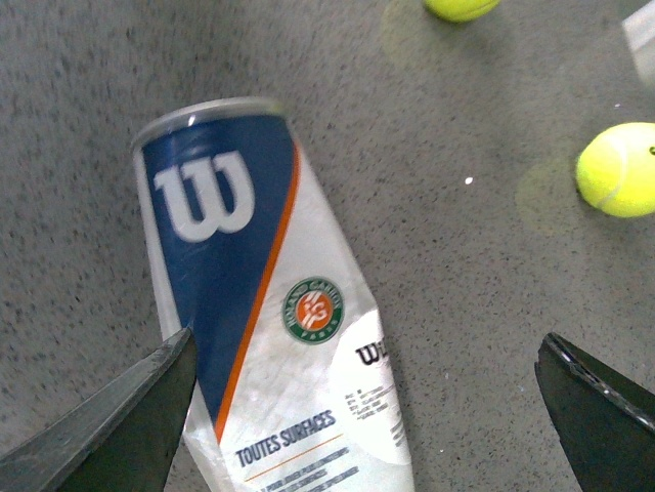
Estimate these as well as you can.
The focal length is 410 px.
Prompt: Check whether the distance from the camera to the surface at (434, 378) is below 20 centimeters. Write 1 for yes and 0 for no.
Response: 0

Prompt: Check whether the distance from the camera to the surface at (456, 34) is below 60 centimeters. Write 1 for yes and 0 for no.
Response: 1

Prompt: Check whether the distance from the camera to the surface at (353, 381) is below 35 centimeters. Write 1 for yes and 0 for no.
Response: 1

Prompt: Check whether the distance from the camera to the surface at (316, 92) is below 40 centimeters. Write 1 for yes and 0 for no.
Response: 1

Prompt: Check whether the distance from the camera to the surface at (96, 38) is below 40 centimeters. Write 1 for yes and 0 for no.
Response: 1

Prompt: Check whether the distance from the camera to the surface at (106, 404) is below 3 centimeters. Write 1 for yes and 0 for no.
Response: 0

